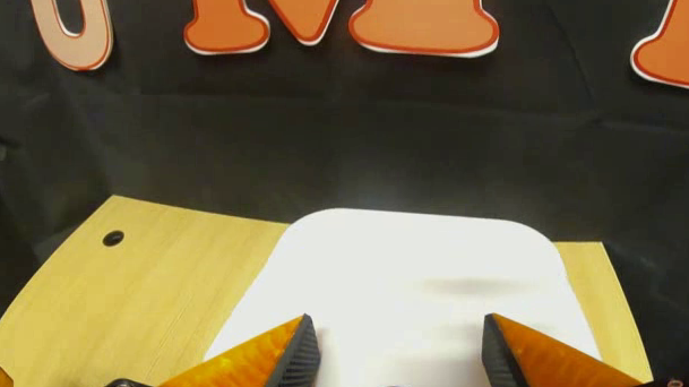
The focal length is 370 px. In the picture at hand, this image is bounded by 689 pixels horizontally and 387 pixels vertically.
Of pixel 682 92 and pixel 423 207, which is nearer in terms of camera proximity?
pixel 682 92

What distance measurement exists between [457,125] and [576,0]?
208 millimetres

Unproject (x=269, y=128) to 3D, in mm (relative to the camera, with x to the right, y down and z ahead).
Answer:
(-101, -96, 468)

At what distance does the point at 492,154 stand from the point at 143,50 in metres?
0.487

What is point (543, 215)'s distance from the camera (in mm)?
487

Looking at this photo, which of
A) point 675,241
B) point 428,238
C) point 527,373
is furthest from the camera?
point 675,241

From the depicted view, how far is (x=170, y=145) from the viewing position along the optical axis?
21.98 inches

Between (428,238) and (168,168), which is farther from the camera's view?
(168,168)

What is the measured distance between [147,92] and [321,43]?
0.297 meters

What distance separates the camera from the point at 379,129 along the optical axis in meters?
0.425

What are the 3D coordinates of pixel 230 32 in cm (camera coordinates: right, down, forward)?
(-13.4, -19.7, 35.2)

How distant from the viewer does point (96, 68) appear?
0.434 m

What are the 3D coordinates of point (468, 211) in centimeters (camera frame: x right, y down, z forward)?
(18.2, 3.1, 51.1)

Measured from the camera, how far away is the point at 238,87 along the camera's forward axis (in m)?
0.421

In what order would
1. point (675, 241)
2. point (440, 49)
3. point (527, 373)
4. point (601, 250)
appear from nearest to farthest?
1. point (527, 373)
2. point (440, 49)
3. point (675, 241)
4. point (601, 250)

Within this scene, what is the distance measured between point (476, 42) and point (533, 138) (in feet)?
0.519

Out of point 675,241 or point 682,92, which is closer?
point 682,92

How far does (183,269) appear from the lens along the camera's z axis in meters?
0.584

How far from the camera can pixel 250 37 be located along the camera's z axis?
35.3 centimetres

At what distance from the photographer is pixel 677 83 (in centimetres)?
25.9

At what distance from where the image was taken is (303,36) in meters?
0.340

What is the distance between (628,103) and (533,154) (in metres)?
0.142

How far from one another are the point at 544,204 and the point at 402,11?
363 millimetres
